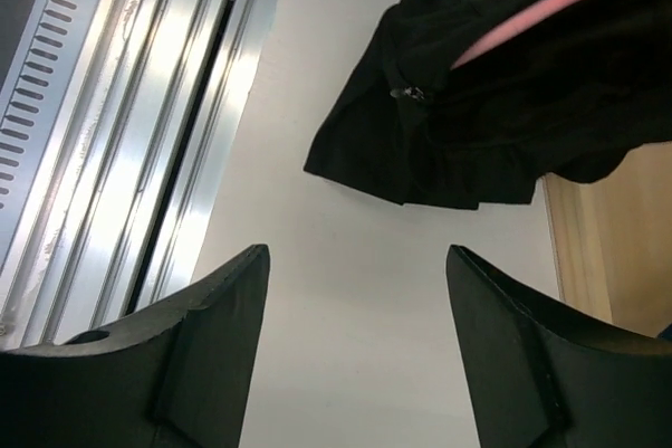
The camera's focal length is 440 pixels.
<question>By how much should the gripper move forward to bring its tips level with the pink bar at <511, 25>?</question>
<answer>Approx. 7.1 cm</answer>
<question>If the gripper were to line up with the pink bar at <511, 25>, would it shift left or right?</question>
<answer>Right</answer>
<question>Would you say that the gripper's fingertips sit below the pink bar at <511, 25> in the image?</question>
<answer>Yes</answer>
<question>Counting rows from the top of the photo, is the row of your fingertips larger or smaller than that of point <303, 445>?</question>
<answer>Smaller</answer>
